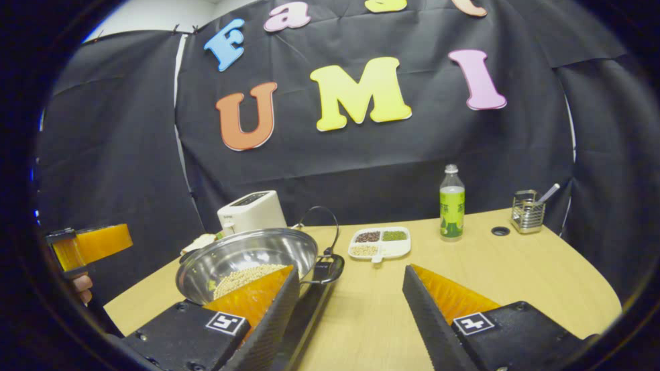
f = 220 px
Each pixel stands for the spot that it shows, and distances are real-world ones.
The vector from pixel (256, 34) to pixel (292, 48) has a length of twenty-three centimetres.
The vector from pixel (401, 312) to pixel (318, 291) has a length of sixteen centimetres.
The vector from pixel (491, 295) to pixel (323, 244) has a length of forty-six centimetres.
From where the picture was taken, pixel (342, 129) is about seventy-nine centimetres away.
Checking pixel (256, 34) against pixel (491, 295), the one with less depth is pixel (491, 295).
Comparing pixel (323, 244) with pixel (401, 312), the object at greater depth is pixel (323, 244).
Pixel (292, 48) appears at a camera distance of seventy-four centimetres.
Along the camera's viewing axis, pixel (318, 291) is thirty-six centimetres out.
